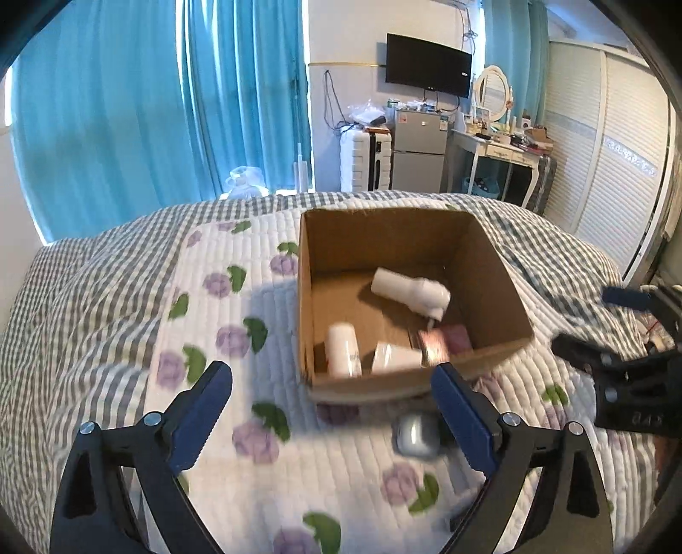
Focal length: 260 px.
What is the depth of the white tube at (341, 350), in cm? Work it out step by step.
True span ≈ 3.4 cm
Opposite edges: (325, 352), (358, 348)
Apparent span = √((358 - 325)² + (352 - 348)²) = 33 px
Distance = focal length × true span / apparent span = 260 × 3.4 / 33 = 26.8 cm
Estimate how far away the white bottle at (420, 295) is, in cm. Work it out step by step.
True span ≈ 9.8 cm
Opposite edges: (372, 280), (448, 305)
Apparent span = √((448 - 372)² + (305 - 280)²) = 80 px
Distance = focal length × true span / apparent span = 260 × 9.8 / 80 = 31.9 cm
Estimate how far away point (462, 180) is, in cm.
185.9
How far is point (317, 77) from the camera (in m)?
1.447
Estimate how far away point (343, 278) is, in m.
0.358
